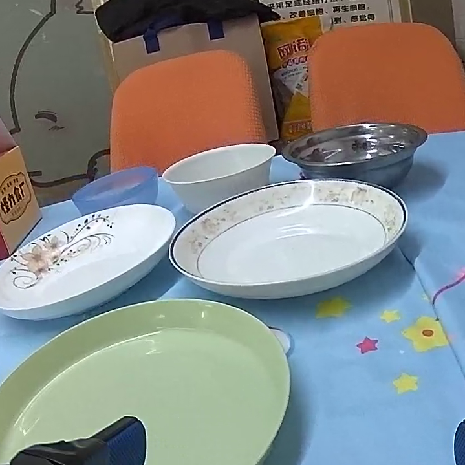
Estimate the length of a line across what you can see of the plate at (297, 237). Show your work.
Physical size ≈ 17.2 cm
Edge pixels: (172, 261), (406, 218)
Apparent size = √((406 − 172)² + (261 − 218)²) = 238 px
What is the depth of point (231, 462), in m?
0.212
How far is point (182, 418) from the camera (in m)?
0.242
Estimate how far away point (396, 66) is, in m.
0.974
